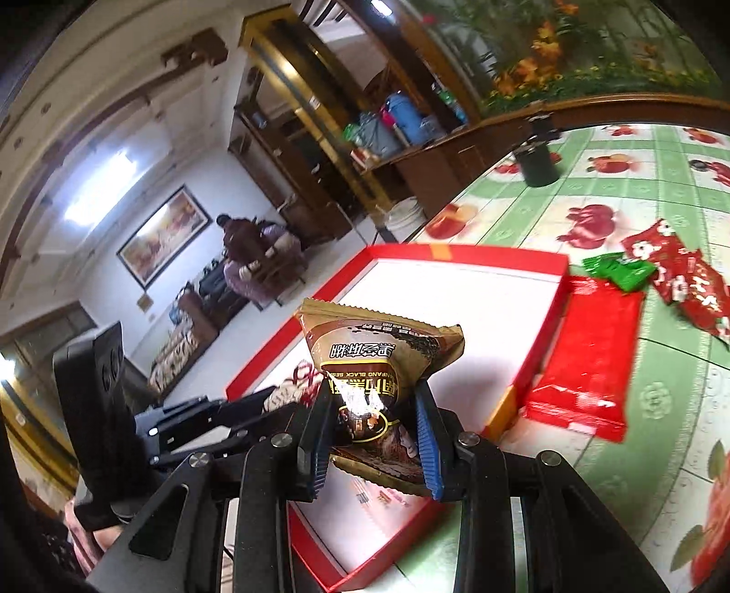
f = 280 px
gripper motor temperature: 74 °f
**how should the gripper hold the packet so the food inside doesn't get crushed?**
grip it gently, don't squeeze hard

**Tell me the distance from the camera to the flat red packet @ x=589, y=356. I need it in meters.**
0.124 metres

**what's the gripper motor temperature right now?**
the gripper motor is at 74 °f.

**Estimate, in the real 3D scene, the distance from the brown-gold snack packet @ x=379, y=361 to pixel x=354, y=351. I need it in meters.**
0.012 metres

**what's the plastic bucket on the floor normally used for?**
holding or carrying water

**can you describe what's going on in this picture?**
a black gripper is holding a shiny packet over a white tray with a red rim, next to a table with a fruit-print cover and a few other packets on it. behind it is a living room with a framed picture on the wall, seating and bright ceiling lights. the whole view is tilted.

